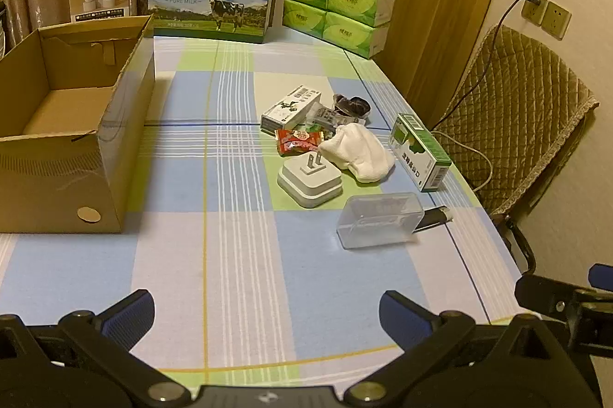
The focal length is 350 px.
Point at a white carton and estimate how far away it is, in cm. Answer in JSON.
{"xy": [290, 105], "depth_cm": 50.2}
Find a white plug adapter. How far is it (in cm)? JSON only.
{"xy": [309, 183], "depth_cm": 38.7}
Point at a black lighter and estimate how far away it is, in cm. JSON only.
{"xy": [431, 216], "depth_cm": 40.2}
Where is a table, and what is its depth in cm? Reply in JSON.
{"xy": [203, 248], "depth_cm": 34.4}
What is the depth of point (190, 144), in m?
0.456
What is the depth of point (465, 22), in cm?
84.8
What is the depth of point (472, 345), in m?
0.075
